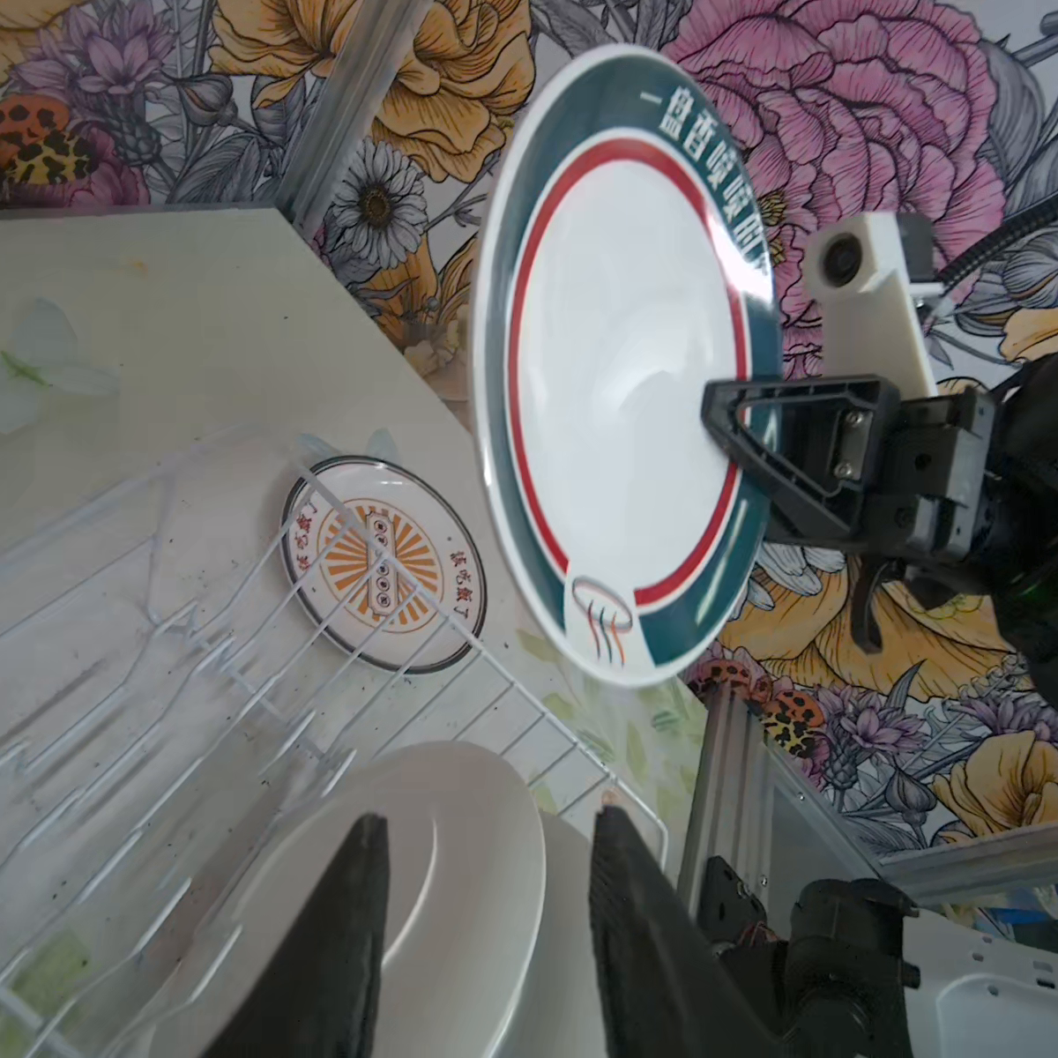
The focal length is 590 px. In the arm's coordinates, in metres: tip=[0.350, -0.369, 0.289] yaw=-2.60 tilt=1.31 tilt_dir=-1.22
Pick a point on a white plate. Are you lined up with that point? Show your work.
White plate: at (447, 791)
Where the gripper would land if lowered vertically: (105, 1039)
Gap right in the picture ≈ 0.085 m
Gap up in the picture ≈ 0.075 m
Picture right, in the arm's axes = (cos(yaw), sin(yaw)) = (cos(-2.60), sin(-2.60)) = (-0.857, -0.516)
Picture up, in the arm's axes = (-sin(yaw), cos(yaw)) = (0.516, -0.857)
Move = gap right × picture right + gap up × picture up = 0.085 × (-0.857, -0.516) + 0.075 × (0.516, -0.857) = (-0.034, -0.108) m
New position = tip + move = (0.350, -0.369) + (-0.034, -0.108) = (0.316, -0.477) m
Distance to move = √((-0.034)² + (-0.108)²) = 0.113 m
Lined up (within 0.02 m)? 0.113 ≥ 0.02, so no
